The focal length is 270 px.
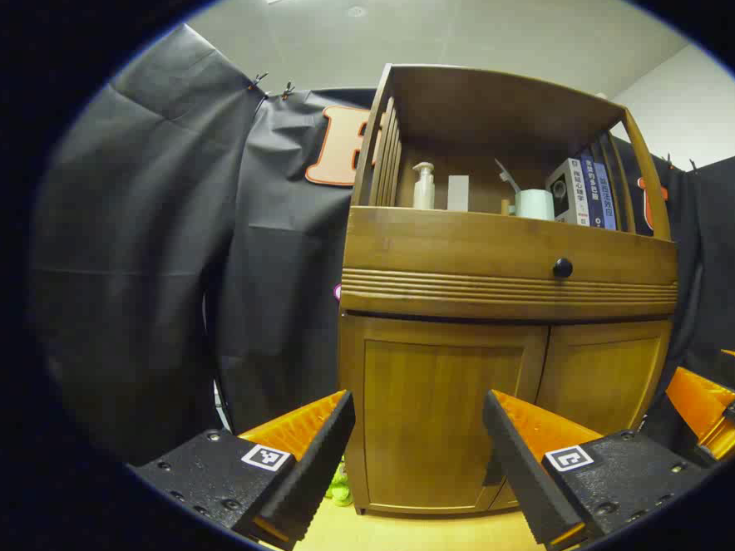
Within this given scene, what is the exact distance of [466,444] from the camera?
0.951 ft

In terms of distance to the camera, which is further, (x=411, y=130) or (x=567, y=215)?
(x=411, y=130)

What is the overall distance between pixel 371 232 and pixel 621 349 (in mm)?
415

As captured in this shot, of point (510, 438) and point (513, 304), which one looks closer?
point (510, 438)

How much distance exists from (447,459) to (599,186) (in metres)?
0.69

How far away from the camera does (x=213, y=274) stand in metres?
0.58

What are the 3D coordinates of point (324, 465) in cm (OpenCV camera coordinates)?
(-2.3, 8.9, 8.4)

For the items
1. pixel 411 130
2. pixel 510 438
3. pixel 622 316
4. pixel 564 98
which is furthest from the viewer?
pixel 411 130

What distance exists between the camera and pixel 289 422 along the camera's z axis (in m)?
0.10

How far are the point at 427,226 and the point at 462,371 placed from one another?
20.5 centimetres

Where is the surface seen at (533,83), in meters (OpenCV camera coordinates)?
(0.308, -0.454, 0.325)

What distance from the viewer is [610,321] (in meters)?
0.25

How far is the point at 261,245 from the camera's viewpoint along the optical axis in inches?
25.65

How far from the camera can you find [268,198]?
0.68 metres

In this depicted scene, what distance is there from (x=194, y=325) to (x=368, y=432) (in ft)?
1.50

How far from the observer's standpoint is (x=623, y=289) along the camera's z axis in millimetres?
238

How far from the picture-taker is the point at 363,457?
32.0 centimetres

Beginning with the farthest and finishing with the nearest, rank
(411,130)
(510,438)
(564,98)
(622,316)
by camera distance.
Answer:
(411,130) > (564,98) > (622,316) > (510,438)

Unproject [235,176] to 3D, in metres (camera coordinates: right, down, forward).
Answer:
(-0.378, -0.299, 0.627)

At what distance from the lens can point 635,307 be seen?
0.752 feet

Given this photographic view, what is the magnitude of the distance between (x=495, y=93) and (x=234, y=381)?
1.01m

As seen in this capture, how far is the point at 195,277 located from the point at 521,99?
84.3 cm

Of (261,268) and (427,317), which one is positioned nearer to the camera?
(427,317)
